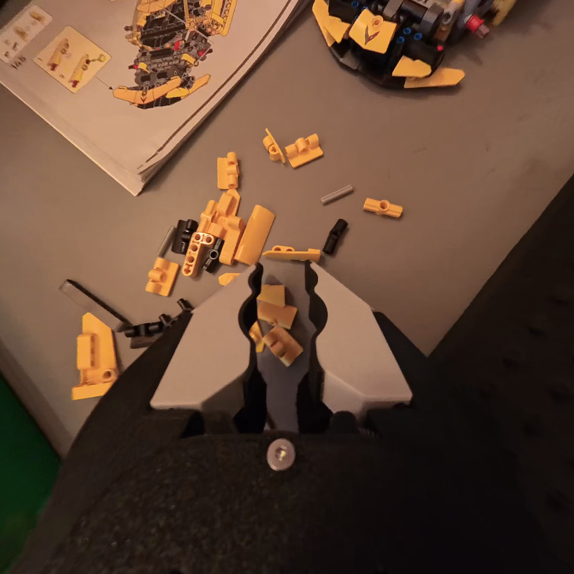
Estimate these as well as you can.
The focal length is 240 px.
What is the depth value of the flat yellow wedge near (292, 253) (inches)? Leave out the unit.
6.2
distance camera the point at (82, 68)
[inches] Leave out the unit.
7.5
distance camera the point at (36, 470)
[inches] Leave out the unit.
5.6
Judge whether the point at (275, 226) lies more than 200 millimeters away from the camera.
no
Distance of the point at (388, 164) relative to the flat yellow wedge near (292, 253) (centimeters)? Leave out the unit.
9.4
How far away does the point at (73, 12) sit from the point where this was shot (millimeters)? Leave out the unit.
199
